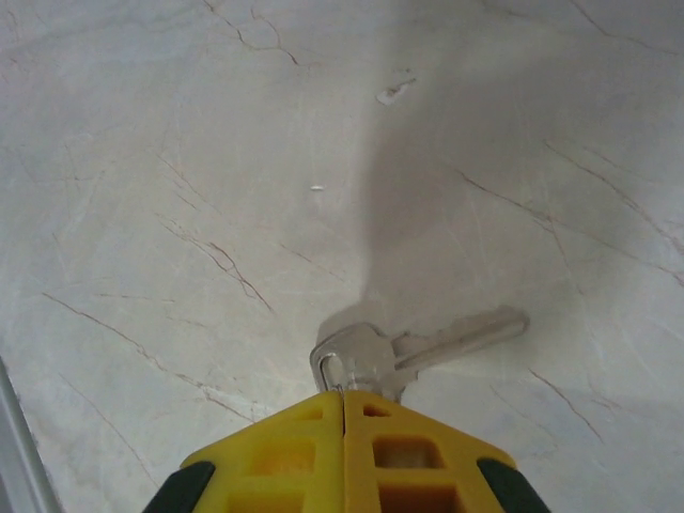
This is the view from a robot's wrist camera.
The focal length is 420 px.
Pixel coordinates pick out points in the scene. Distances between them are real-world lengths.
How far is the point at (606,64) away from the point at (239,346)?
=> 121 millimeters
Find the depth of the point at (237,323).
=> 123 millimeters
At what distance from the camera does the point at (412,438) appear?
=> 71 millimeters
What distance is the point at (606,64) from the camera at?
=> 103 millimeters
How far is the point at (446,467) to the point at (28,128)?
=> 218 millimeters
